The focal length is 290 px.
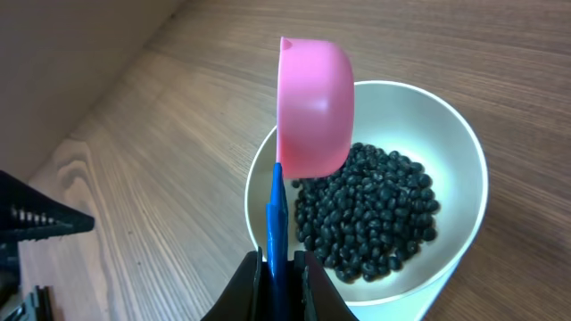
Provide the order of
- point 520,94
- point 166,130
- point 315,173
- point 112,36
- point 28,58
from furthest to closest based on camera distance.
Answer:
1. point 112,36
2. point 28,58
3. point 166,130
4. point 520,94
5. point 315,173

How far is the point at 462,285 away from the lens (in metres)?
0.227

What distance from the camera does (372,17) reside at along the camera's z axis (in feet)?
1.347

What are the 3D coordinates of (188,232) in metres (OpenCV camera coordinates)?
(-0.126, 0.098, 0.390)

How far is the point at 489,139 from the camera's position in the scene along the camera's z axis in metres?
0.266

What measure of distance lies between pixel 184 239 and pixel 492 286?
13.32 inches

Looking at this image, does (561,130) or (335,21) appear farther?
(335,21)

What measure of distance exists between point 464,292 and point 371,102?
6.58 inches

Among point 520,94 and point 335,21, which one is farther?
point 335,21

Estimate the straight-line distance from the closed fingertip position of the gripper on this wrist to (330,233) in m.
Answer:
0.149

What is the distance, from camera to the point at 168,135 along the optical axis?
1.706 feet

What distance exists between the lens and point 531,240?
22.0cm

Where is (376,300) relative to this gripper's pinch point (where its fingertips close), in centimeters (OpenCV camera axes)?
(5.3, 4.4, 6.6)

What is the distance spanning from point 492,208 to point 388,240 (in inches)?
3.90

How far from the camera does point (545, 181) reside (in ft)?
0.761

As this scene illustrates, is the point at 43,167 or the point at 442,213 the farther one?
the point at 43,167

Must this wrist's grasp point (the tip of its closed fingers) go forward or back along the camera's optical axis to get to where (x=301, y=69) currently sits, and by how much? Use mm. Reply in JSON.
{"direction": "forward", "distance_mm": 31}

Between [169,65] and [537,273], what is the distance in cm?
68.8

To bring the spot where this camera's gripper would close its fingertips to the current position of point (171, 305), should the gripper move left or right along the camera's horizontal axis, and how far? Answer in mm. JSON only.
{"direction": "left", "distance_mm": 134}

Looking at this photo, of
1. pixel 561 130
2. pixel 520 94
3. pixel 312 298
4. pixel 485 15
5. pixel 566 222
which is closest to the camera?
pixel 312 298

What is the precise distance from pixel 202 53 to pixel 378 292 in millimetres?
555

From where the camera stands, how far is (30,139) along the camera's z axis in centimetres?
69.5

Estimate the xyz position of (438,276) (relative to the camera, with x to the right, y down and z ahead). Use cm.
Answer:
(8.3, 6.2, 15.2)

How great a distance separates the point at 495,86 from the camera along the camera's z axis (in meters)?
0.285

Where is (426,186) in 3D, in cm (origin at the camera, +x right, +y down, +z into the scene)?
(11.6, 2.2, 23.4)

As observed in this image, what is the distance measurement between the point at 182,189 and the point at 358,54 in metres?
0.318

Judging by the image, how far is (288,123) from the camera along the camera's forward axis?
126 millimetres
